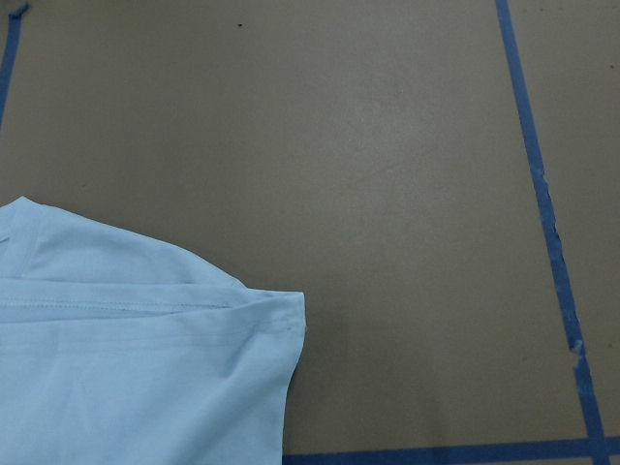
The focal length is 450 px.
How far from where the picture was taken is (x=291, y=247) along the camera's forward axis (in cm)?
30.6

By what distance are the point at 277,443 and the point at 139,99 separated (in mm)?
265

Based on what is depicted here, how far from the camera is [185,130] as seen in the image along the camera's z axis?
0.335 m

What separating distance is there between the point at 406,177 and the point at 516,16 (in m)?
0.174

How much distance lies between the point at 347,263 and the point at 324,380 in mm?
76

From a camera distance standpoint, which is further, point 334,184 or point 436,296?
point 334,184

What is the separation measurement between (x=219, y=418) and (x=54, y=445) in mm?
99

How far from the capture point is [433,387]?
0.275 m

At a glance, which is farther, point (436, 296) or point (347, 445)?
point (436, 296)

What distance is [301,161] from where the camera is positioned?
1.069 feet

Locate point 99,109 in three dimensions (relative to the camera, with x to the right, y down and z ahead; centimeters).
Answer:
(-16.2, -9.2, 34.1)

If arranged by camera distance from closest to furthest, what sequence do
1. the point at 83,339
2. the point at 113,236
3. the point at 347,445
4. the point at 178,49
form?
1. the point at 347,445
2. the point at 83,339
3. the point at 113,236
4. the point at 178,49

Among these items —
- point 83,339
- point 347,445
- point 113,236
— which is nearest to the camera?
point 347,445

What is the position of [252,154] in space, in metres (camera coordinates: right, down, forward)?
(-0.043, -0.056, 0.328)

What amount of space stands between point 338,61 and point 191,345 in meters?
0.238

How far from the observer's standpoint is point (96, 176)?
32.3cm

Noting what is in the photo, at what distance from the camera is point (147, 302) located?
0.294 meters

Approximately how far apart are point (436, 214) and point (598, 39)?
0.206 m

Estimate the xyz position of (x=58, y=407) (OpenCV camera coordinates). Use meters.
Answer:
(-0.155, 0.108, 0.273)

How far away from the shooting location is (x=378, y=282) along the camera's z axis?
11.68 inches

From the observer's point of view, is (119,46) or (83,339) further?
(119,46)

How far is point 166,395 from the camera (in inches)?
10.79

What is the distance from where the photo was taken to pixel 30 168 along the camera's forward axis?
1.070ft
